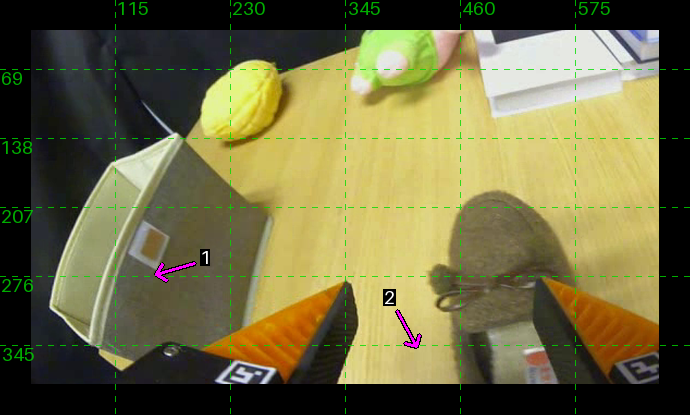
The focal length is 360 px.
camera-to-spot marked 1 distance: 0.283m
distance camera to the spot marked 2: 0.272m
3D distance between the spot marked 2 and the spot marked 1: 0.229m
